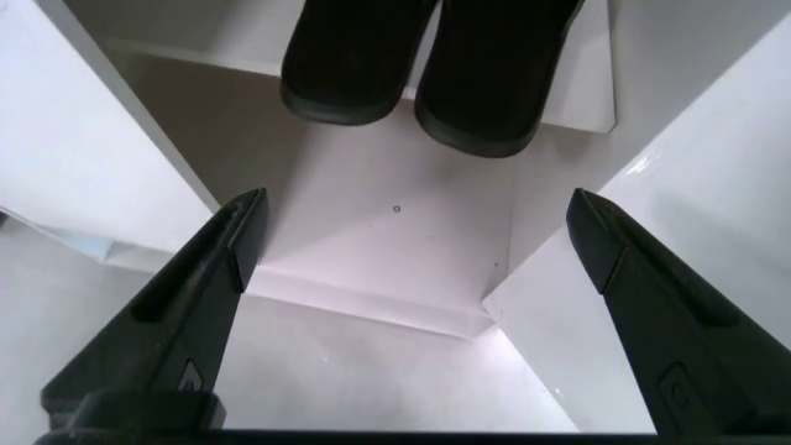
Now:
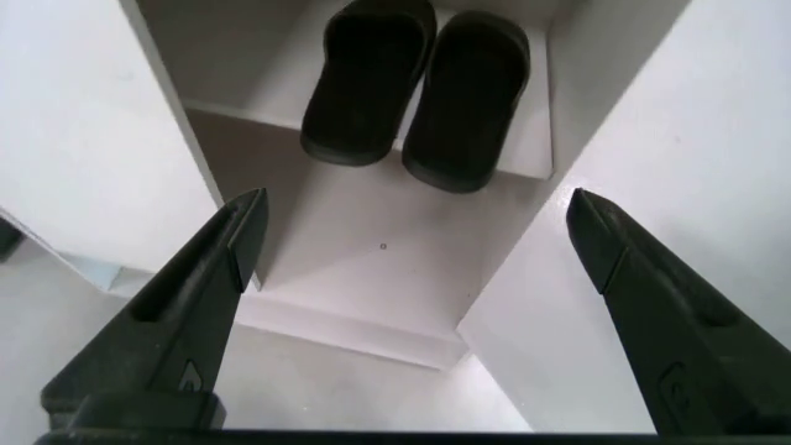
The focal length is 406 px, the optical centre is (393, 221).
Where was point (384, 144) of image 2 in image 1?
[391, 93]
